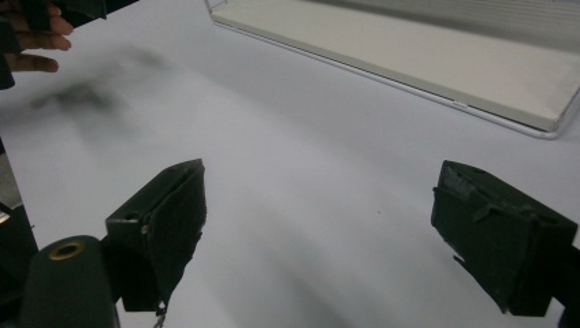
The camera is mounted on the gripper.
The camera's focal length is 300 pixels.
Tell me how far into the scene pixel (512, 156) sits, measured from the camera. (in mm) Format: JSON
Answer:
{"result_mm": 185}
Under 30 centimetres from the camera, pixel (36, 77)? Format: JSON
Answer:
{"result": false}
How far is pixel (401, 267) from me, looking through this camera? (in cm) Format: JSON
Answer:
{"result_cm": 15.4}
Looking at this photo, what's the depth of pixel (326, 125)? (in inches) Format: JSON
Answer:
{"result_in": 9.3}
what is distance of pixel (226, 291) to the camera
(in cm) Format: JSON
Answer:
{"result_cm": 16.2}
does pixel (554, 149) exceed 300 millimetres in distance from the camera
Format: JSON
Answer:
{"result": false}
